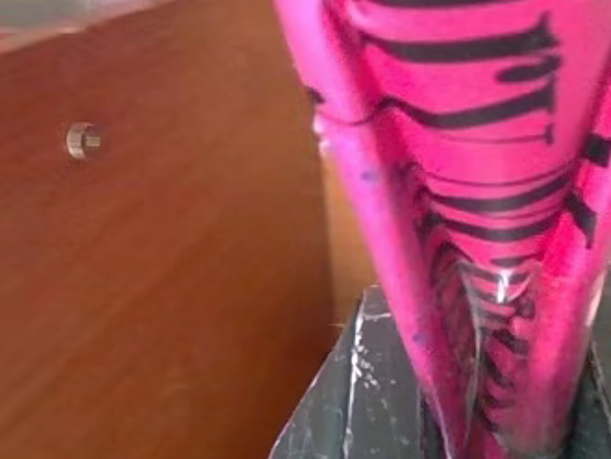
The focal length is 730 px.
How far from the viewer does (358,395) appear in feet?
0.222

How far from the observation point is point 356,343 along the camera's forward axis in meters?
0.073

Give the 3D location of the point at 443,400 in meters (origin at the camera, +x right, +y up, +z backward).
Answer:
(0.012, -0.015, -0.064)

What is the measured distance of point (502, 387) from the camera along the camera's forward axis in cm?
6.3

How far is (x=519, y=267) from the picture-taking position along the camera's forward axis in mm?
56

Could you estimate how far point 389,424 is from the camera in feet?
0.210

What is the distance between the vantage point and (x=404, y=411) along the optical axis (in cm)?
6.5

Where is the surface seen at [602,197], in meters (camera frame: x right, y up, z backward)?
(0.022, 0.002, -0.052)

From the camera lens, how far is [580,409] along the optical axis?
0.066 metres

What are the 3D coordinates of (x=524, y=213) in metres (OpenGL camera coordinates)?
(0.017, 0.001, -0.054)

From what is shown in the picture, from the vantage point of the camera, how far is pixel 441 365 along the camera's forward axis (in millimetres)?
62

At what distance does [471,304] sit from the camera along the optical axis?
0.060 metres

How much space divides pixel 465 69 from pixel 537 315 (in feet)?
0.070
